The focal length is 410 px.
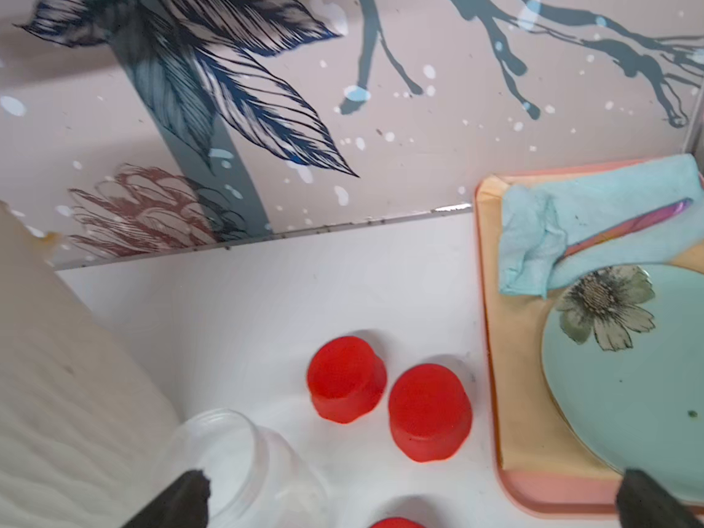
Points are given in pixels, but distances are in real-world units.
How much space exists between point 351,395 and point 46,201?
20.90 inches

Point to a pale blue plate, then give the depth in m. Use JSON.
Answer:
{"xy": [700, 389], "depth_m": 0.289}

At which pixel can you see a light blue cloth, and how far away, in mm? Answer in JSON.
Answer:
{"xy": [614, 204], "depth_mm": 435}

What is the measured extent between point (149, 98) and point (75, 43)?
3.12 inches

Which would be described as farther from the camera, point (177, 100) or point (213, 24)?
point (177, 100)

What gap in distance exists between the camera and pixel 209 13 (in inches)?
17.77

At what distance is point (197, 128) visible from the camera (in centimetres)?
54.0

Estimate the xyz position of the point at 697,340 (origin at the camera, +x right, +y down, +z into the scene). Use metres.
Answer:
(0.292, 0.060, 0.313)

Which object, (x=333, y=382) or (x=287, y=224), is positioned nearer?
(x=333, y=382)

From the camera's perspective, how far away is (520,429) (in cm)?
30.8

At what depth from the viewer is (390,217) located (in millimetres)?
583

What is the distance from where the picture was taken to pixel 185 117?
0.53 m

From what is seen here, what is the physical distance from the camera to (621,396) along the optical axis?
0.30m

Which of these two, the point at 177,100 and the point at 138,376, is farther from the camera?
the point at 177,100

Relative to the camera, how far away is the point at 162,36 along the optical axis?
473mm

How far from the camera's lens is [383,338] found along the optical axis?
424 millimetres

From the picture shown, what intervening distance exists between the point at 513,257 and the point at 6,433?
39.3 centimetres

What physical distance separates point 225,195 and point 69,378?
1.143 feet

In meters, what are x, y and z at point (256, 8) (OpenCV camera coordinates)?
(-0.095, -0.247, 0.441)
